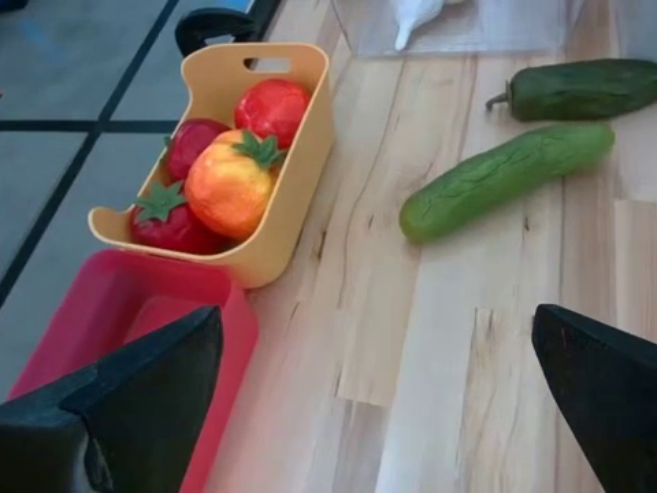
the spot at (x=628, y=184)/the spot at (x=8, y=247) closer to camera: spot at (x=628, y=184)
distance from camera to the spot at (x=133, y=111) (inches): 76
deeper object, the spot at (x=363, y=199) vs the spot at (x=524, y=425): spot at (x=363, y=199)
